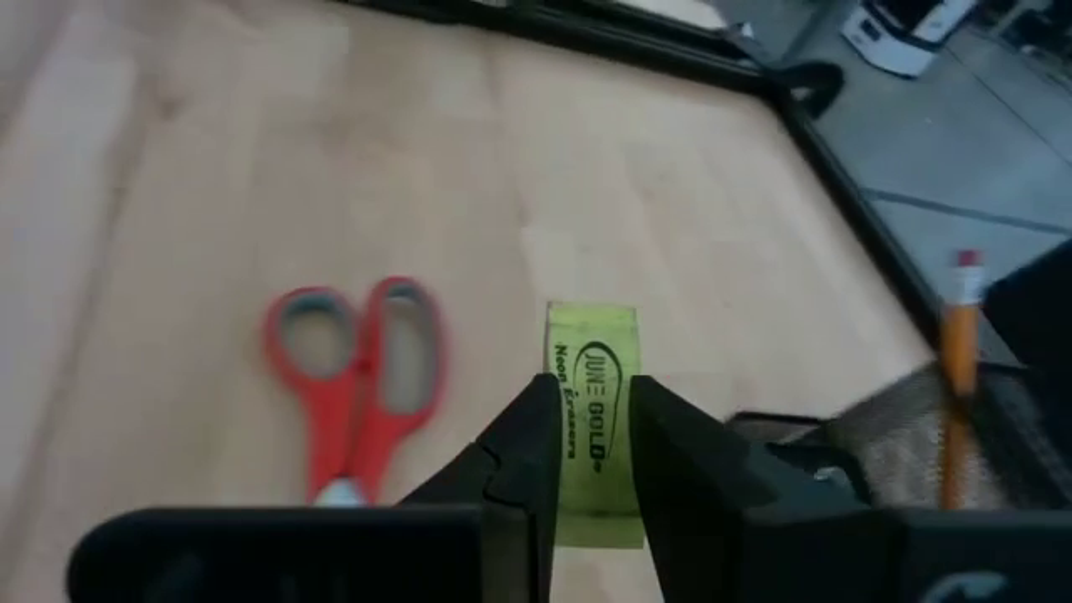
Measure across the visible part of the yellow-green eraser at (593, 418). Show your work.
True size: about 4.8 cm
Edges: (591, 303), (596, 546)
Apparent size = sqrt((596 - 591)^2 + (546 - 303)^2) = 243 px
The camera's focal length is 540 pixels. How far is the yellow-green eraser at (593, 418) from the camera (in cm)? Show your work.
Distance from the camera = focal length * true size / apparent size = 540 * 4.8 / 243 = 10.7 cm
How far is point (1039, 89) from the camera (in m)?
3.833
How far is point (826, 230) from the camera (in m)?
0.434
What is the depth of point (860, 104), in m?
3.002
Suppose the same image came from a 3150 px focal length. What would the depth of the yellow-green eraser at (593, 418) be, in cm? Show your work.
Distance from the camera = focal length * true size / apparent size = 3150 * 4.8 / 243 = 62.2 cm
